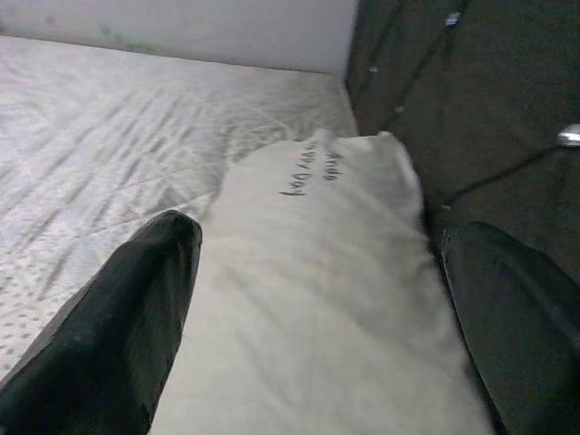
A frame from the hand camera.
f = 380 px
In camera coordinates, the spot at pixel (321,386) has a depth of 288 millimetres.
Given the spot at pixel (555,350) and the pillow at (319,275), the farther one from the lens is the pillow at (319,275).
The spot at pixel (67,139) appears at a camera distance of 821 millimetres.
